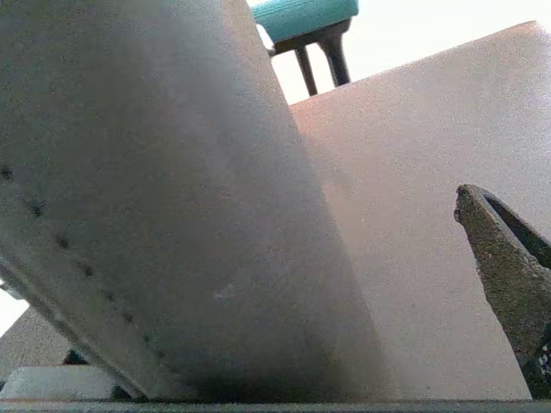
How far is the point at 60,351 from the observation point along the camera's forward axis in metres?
0.065

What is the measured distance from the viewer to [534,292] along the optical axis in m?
0.077

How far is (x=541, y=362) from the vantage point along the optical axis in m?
0.075

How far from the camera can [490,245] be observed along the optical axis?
95 mm

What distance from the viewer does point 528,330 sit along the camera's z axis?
0.259 feet

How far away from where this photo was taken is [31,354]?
0.213 feet

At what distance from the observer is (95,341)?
0.057 meters
